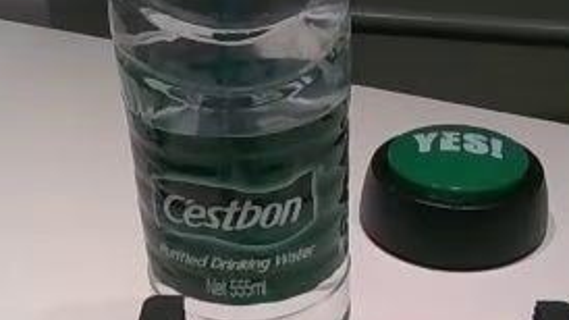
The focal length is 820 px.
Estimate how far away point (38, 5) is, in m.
0.682
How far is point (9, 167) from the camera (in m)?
0.457
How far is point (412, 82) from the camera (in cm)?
99.9
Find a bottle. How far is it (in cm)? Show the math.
Location: (239, 109)
Edges: (121, 88), (349, 88)
Apparent size = 349 - 121 = 228 px
Actual size ≈ 6.0 cm
Distance from the camera = focal length * actual size / apparent size = 820 * 6.0 / 228 = 21.6 cm
